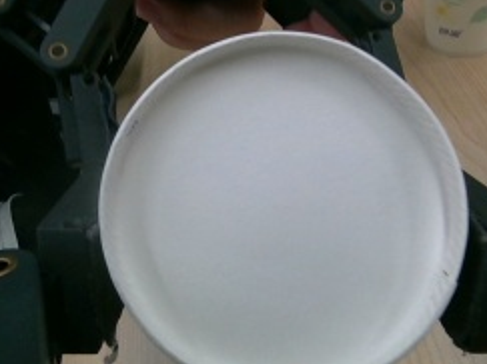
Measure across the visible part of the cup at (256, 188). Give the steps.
Actual size ≈ 5.8 cm
Endpoints: (153, 85), (412, 344)
Apparent size = √((412 - 153)² + (344 - 85)²) = 366 px
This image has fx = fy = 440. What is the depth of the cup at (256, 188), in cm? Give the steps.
Depth = focal length · actual size / apparent size = 440 · 5.8 / 366 = 7.0 cm
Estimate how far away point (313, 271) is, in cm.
6.9
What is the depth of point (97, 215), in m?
0.072
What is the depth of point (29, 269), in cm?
6.4
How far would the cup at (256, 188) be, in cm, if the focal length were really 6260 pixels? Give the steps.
Depth = focal length · actual size / apparent size = 6260 · 5.8 / 366 = 99.2 cm
